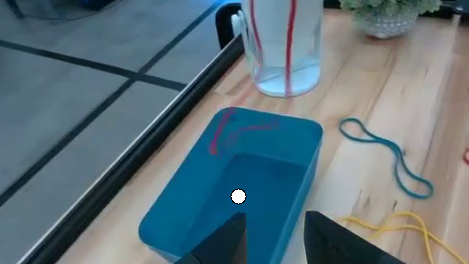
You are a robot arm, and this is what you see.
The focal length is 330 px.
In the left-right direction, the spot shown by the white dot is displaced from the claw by 2.4 centimetres left.
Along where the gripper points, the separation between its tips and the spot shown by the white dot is 25.1 centimetres.
